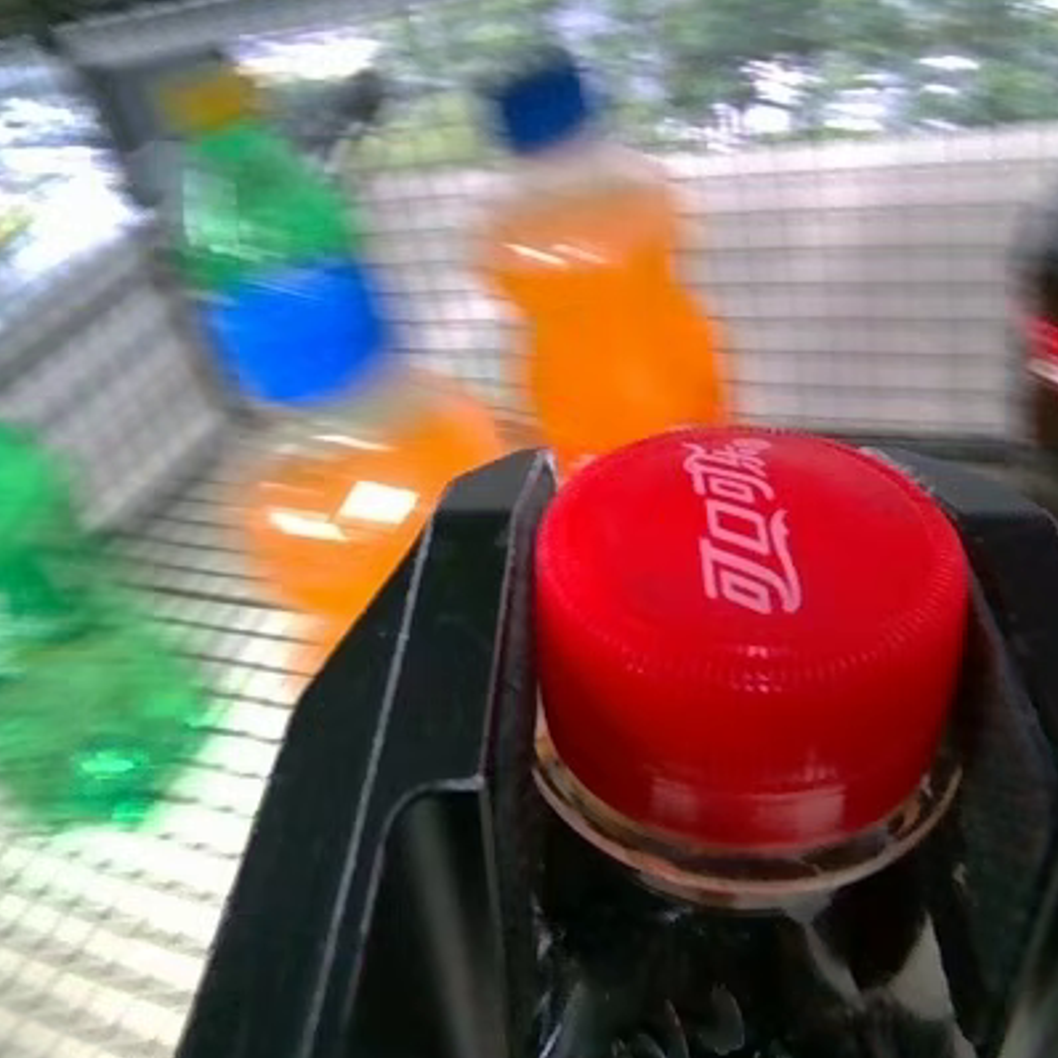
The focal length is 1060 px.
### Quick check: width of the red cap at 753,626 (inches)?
~1.1 inches

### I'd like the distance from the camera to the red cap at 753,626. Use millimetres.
~66 millimetres

